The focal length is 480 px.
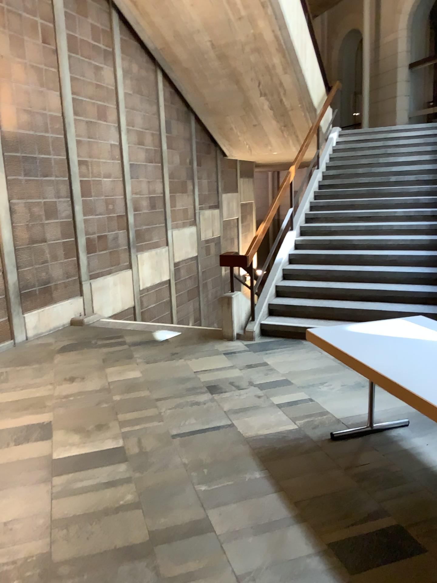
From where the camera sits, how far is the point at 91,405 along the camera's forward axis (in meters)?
3.73

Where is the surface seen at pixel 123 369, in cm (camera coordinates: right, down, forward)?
(-87, 77, 446)

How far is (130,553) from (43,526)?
51 centimetres

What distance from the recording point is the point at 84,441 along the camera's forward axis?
3199 millimetres

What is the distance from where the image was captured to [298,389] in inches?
154

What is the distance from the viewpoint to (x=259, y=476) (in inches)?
108

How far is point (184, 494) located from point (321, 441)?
0.98 metres

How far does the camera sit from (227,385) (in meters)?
4.04

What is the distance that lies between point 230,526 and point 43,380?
2.54m

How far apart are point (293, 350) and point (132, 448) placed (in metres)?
2.22

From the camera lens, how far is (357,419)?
3383 mm

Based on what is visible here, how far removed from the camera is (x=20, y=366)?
15.2 feet

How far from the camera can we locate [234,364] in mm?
4500

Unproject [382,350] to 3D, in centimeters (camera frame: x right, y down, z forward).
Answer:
(89, 35, 261)

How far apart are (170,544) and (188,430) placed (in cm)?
108

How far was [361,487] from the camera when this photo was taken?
2615 millimetres

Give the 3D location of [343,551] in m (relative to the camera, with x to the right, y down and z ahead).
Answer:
(0.57, 1.19, 2.17)
